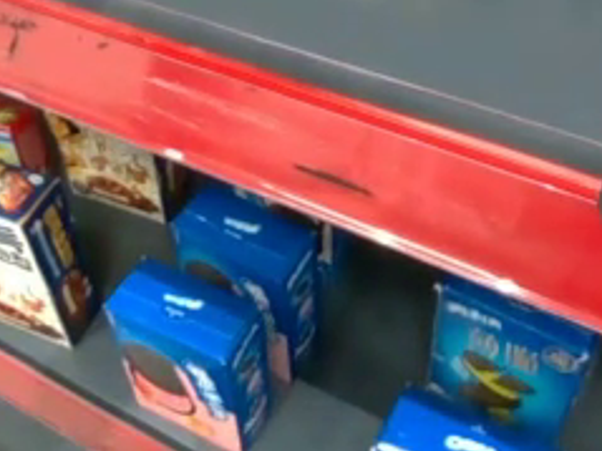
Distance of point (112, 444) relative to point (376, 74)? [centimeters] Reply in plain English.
A string stretched from point (376, 74) to point (112, 444) would measure 50.6 cm.
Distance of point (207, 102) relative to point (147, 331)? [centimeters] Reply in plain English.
A string stretched from point (147, 331) to point (207, 102) would measure 29.8 cm.
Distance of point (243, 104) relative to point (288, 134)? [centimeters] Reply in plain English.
A string stretched from point (288, 134) to point (243, 104) would measure 1.8 cm.
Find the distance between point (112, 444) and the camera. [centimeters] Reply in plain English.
The depth of point (112, 444) is 66.6 cm.
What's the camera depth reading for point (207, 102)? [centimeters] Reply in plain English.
The camera sees point (207, 102) at a depth of 27.0 cm.
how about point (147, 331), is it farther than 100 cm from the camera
no
